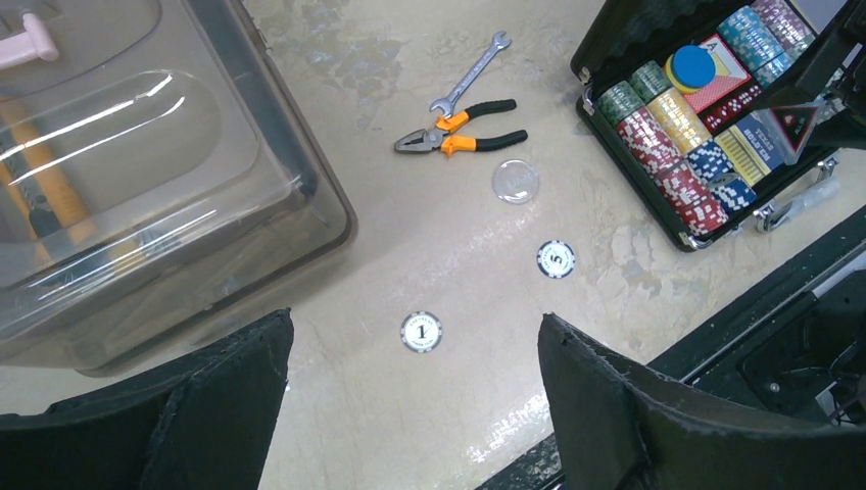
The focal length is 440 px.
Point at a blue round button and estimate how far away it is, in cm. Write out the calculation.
Pixel: (692, 65)
Opposite edges: (677, 51), (709, 83)
Apparent span = √((709 - 677)² + (83 - 51)²) = 45 px
Actual span ≈ 4.9 cm
Distance = focal length × actual span / apparent span = 440 × 4.9 / 45 = 47.9 cm
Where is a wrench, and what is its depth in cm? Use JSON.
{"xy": [500, 43], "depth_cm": 49.9}
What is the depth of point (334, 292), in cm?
43.0
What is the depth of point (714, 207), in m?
0.438
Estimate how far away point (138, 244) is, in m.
0.226
